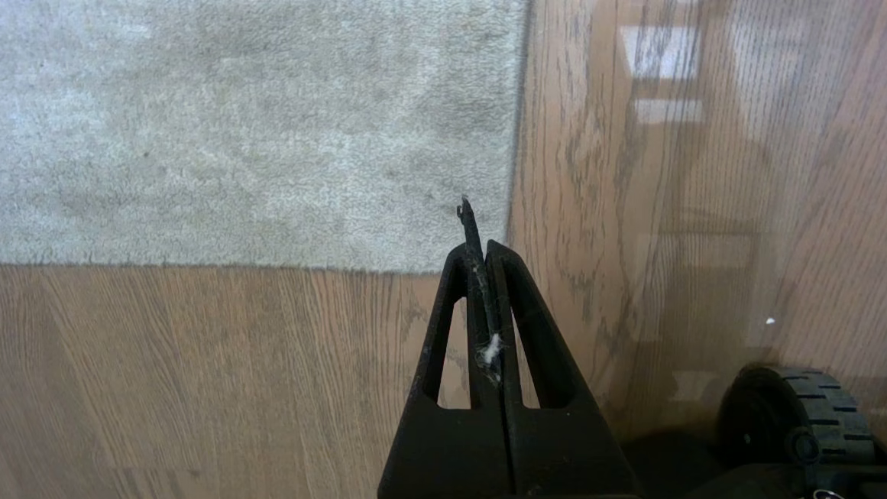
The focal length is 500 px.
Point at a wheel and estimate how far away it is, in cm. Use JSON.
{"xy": [781, 400], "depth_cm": 46.6}
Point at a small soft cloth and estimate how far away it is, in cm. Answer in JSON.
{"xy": [217, 131], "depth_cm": 44.6}
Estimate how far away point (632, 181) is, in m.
0.46
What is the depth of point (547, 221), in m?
0.48
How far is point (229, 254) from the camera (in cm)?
49.5
